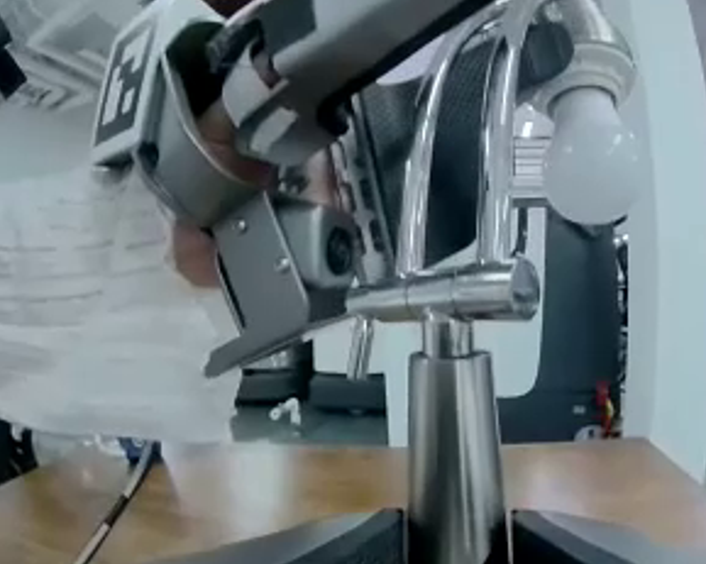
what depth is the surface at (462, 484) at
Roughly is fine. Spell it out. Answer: eight centimetres
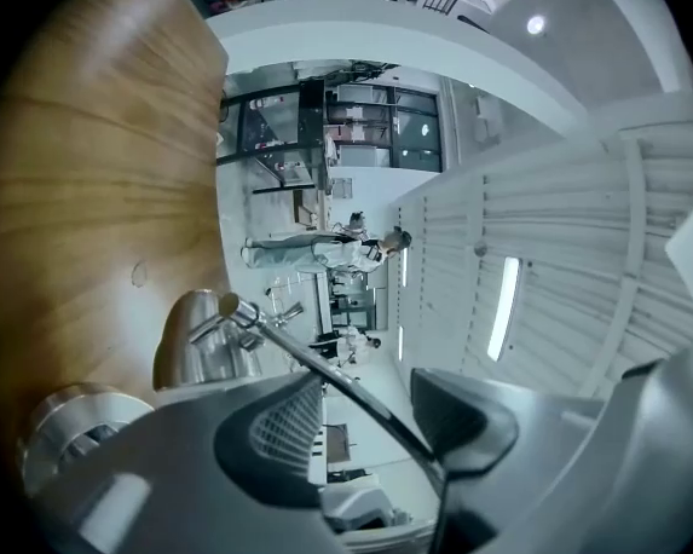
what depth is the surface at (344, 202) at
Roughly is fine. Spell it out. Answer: five hundred eleven centimetres
